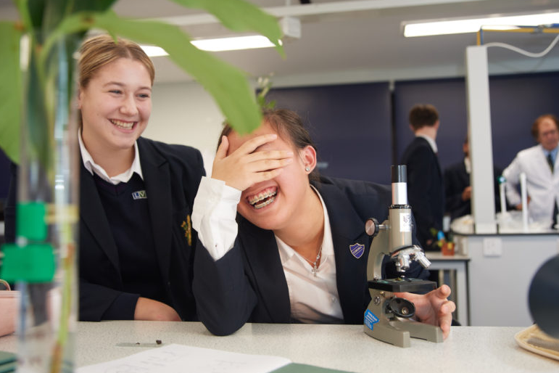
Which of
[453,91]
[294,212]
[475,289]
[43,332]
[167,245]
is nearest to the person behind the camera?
[43,332]

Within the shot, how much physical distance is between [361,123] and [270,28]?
689cm

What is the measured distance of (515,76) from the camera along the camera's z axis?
6.90 metres

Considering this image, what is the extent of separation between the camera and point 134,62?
166cm

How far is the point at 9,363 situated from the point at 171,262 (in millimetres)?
900

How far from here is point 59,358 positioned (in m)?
0.45

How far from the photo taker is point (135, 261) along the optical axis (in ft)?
5.65

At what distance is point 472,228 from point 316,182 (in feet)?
8.93

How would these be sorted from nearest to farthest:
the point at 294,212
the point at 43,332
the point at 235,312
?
the point at 43,332 → the point at 235,312 → the point at 294,212

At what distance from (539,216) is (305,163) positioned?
496 centimetres

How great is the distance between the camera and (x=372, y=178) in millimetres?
7170

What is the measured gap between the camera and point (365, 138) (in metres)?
7.20

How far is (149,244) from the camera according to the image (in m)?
1.73

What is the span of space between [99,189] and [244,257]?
635 millimetres

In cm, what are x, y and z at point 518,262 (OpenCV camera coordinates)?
(173, 55, 374)

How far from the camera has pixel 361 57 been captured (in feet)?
22.1

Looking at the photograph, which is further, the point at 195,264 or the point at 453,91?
the point at 453,91

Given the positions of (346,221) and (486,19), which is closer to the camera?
(346,221)

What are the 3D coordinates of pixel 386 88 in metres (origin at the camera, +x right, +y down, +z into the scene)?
(1.51, -1.38, 7.22)

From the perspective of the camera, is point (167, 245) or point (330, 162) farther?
point (330, 162)

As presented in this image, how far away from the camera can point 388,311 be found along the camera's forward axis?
112 centimetres

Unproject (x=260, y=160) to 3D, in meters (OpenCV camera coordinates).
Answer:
(-0.05, -0.07, 1.30)

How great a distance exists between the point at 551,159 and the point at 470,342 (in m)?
5.38
